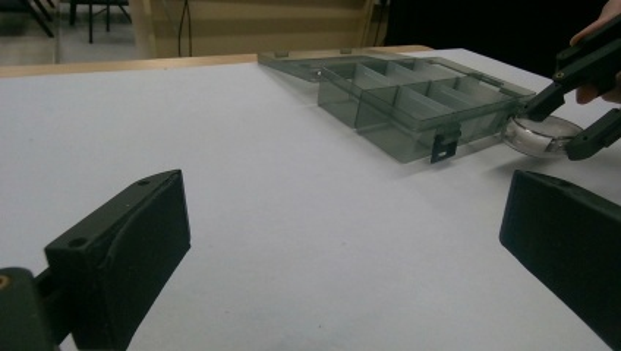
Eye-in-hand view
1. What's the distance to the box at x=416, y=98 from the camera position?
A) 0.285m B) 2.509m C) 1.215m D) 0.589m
A
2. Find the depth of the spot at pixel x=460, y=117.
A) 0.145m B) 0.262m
B
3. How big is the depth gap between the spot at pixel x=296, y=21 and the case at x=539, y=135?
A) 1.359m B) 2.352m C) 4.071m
A
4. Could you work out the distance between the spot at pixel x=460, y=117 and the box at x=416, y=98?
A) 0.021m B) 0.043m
B
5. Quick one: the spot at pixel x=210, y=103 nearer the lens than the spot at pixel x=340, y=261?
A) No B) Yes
A
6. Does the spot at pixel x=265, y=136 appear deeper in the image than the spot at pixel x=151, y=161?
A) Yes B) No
A
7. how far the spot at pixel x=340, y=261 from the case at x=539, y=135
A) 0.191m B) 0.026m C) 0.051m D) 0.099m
A
